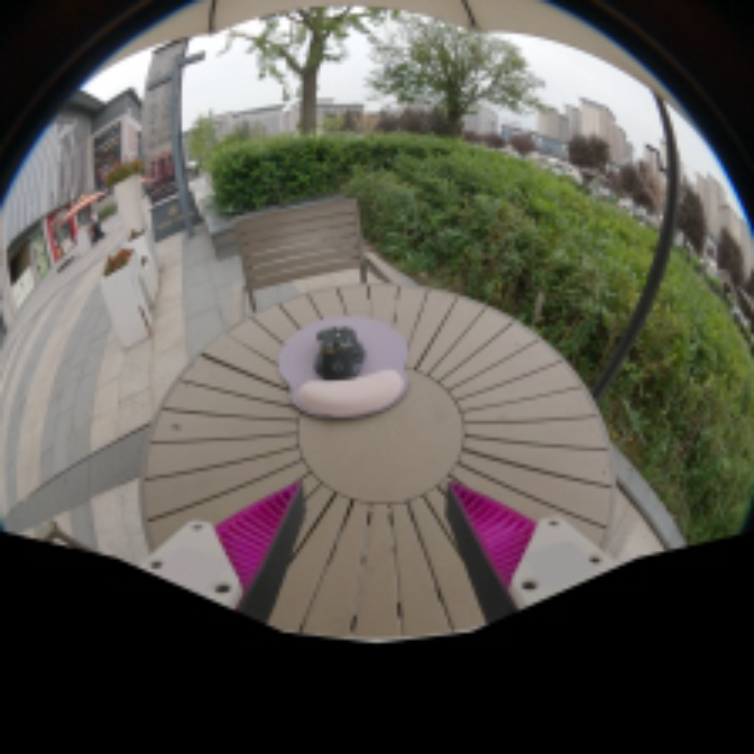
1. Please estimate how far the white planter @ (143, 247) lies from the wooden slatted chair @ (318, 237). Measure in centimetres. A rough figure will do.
251 cm
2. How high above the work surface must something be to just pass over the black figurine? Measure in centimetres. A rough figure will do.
4 cm
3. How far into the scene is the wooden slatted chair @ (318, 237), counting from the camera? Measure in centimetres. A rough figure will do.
102 cm
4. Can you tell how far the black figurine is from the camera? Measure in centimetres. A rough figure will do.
48 cm
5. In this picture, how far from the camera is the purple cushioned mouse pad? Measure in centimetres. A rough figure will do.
54 cm
